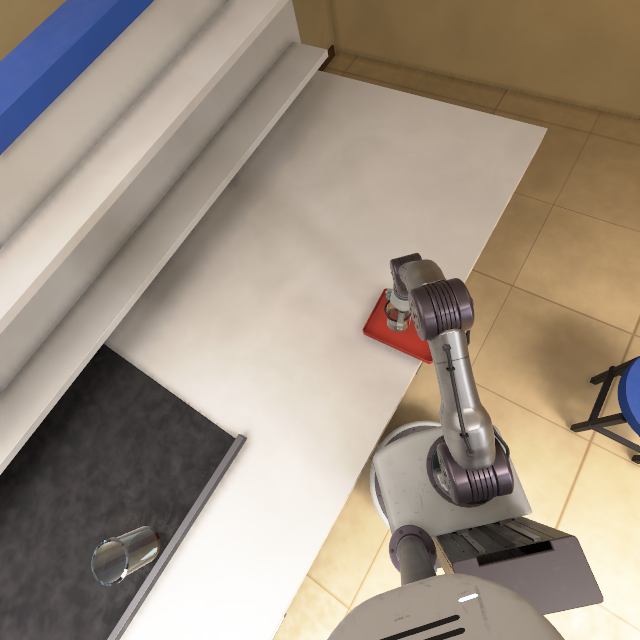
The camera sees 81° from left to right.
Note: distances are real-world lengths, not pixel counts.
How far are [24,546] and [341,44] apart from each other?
3591 mm

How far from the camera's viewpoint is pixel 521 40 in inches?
90.05

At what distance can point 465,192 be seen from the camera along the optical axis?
1.24 m

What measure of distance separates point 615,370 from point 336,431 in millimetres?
1360

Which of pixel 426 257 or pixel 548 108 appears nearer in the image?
pixel 426 257

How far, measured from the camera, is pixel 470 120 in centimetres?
135.1

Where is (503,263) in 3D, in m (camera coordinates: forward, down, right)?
(2.121, -0.323, 1.049)

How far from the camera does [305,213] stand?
1330mm

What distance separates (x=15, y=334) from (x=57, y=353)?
11.0 centimetres

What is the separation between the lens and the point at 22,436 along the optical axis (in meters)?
1.00

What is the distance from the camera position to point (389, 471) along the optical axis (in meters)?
0.78

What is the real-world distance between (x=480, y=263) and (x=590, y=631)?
171.4 centimetres

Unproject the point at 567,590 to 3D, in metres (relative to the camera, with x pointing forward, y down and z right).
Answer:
(0.518, 0.378, 0.346)

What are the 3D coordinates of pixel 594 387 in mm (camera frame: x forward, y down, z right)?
(1805, 328, 1335)

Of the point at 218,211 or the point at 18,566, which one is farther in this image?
the point at 218,211

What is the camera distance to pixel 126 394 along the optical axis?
3.877 feet

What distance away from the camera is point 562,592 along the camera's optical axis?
51.9cm

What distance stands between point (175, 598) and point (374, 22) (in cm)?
343.7

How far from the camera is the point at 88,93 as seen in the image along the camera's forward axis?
2.993 ft

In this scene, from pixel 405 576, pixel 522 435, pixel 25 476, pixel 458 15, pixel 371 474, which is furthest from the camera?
pixel 458 15

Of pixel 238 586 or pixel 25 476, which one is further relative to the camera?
pixel 25 476

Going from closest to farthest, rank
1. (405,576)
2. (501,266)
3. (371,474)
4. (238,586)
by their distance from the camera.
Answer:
1. (405,576)
2. (238,586)
3. (371,474)
4. (501,266)

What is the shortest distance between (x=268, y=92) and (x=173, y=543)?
145.7cm
